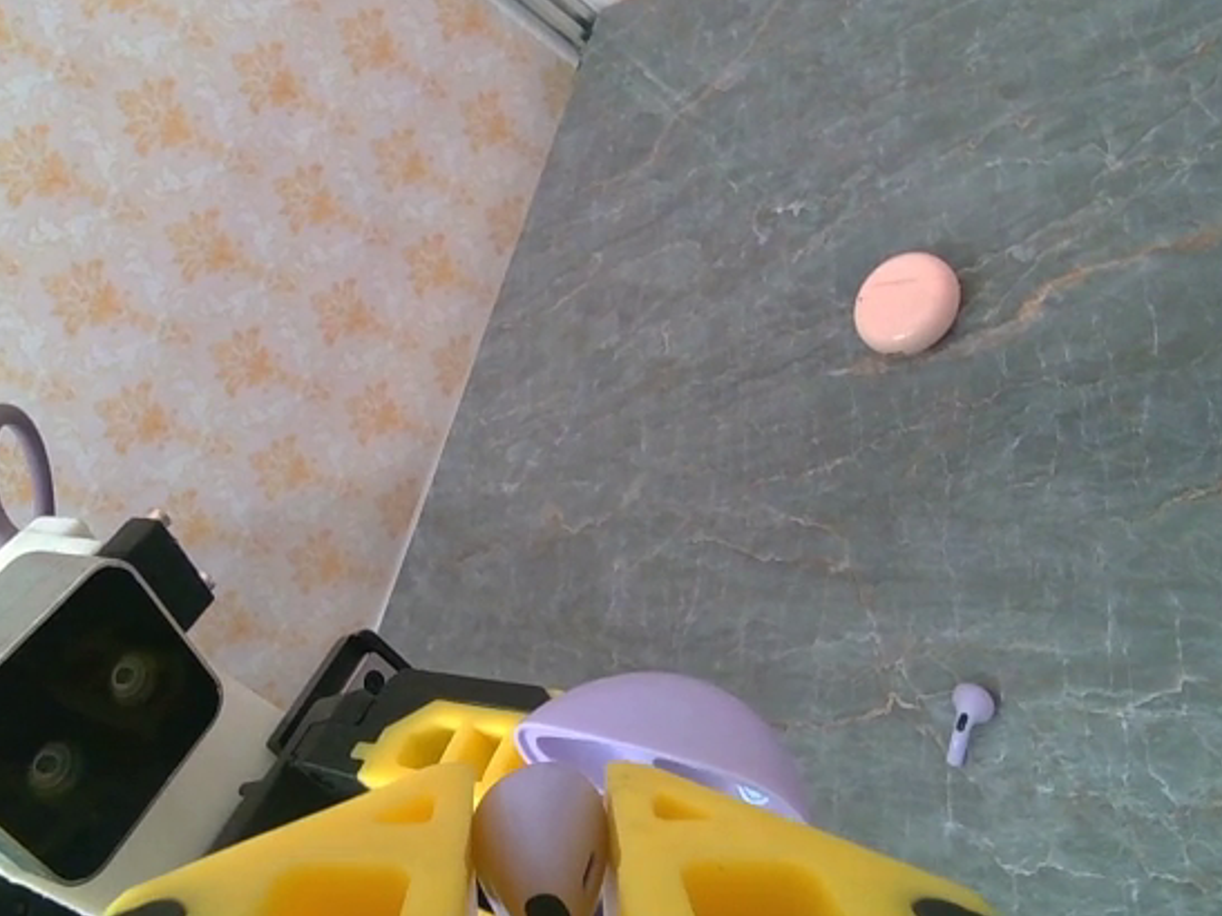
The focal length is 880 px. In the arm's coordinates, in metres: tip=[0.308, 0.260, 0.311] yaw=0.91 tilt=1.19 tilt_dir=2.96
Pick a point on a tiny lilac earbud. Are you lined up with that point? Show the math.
Tiny lilac earbud: at (975, 707)
Spot straight below the gripper: (548, 803)
Offset right in the picture ≈ -0.072 m, after correcting for the viewing angle (in raw pixels, the point is right of the landing spot)
Offset up in the picture ≈ 0.073 m
Picture right, in the arm's axes = (cos(yaw), sin(yaw)) = (cos(0.91), sin(0.91)) = (0.614, 0.790)
Picture up, in the arm's axes = (-sin(yaw), cos(yaw)) = (-0.790, 0.614)
Move = offset right × picture right + offset up × picture up = -0.072 × (0.614, 0.790) + 0.073 × (-0.790, 0.614) = (-0.102, -0.012) m
New position = tip + move = (0.308, 0.260) + (-0.102, -0.012) = (0.206, 0.248) m
Length of the move = √((-0.102)² + (-0.012)²) = 0.103 m
Lined up (within 0.02 m)? 0.103 ≥ 0.02, so no
